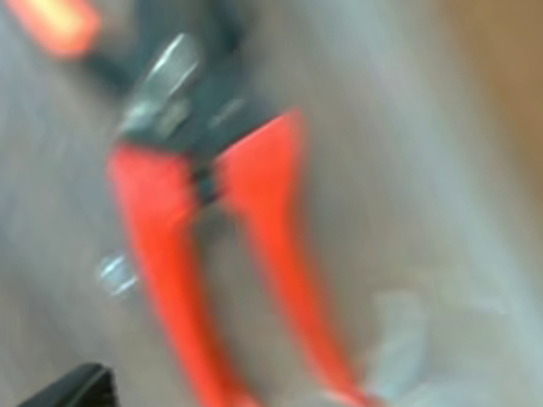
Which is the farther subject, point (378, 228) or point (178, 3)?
point (378, 228)

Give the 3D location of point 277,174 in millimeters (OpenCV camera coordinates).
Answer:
(2, -8, 190)

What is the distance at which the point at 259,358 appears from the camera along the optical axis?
0.728ft

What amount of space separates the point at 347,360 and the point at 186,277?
0.206 ft

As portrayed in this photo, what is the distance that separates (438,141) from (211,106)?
75 millimetres

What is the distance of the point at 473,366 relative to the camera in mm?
223

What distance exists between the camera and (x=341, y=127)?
0.212 metres

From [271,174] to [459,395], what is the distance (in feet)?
0.336

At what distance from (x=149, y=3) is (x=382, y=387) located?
14.1cm

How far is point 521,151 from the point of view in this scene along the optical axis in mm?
214

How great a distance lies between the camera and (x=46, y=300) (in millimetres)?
219

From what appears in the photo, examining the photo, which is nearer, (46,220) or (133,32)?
(133,32)

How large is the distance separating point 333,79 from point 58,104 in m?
0.084

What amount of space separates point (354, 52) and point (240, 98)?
4.4 centimetres

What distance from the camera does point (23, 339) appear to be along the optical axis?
0.722 ft

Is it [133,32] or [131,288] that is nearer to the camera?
[133,32]

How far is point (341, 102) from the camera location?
211mm

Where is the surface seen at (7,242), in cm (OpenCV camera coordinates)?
(-7.9, 1.1, 21.6)

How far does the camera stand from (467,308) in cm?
22.1

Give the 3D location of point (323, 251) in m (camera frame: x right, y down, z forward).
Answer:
(0.017, 0.015, 0.217)

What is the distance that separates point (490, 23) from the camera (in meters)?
0.208
